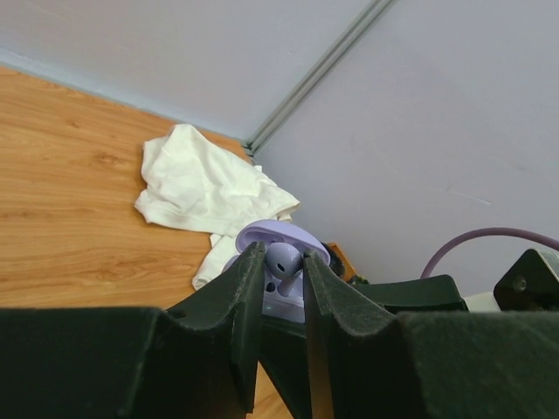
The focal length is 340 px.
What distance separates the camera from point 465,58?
63.3 centimetres

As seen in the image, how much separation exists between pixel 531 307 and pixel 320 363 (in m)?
0.156

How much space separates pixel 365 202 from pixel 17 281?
1.990ft

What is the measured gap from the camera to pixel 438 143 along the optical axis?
656mm

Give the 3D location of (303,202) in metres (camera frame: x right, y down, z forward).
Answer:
(0.046, -0.024, 0.836)

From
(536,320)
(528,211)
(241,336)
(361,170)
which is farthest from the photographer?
(361,170)

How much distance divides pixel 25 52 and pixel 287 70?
490mm

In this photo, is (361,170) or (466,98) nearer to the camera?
(466,98)

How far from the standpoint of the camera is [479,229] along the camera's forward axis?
585 mm

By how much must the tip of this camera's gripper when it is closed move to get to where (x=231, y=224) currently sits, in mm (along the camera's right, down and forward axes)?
(-88, 2, 417)

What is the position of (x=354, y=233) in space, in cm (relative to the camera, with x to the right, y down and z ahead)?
(15.2, 4.6, 75.2)

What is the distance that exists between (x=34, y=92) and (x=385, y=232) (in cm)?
64.7

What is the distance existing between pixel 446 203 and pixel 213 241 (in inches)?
17.10

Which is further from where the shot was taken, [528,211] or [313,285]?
[528,211]

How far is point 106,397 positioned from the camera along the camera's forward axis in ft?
0.097

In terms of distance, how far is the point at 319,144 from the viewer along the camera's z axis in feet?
2.684

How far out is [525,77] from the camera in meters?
0.574

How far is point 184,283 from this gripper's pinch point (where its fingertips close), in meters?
0.338

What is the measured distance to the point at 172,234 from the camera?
0.491 meters

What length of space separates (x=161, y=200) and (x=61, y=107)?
20.9cm

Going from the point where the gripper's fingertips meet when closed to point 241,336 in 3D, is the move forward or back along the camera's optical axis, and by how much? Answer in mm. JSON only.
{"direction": "back", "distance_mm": 70}

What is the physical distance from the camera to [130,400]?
32 millimetres

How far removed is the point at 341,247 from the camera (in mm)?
768

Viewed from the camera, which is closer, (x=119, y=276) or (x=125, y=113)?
(x=119, y=276)

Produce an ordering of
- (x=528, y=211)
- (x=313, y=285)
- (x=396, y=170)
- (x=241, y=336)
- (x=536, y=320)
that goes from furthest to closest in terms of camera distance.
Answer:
(x=396, y=170) > (x=528, y=211) > (x=313, y=285) > (x=241, y=336) > (x=536, y=320)

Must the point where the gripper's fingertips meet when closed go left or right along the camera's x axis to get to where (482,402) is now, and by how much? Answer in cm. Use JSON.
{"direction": "right", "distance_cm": 1.8}

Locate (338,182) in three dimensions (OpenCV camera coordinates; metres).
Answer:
(0.123, -0.070, 0.783)
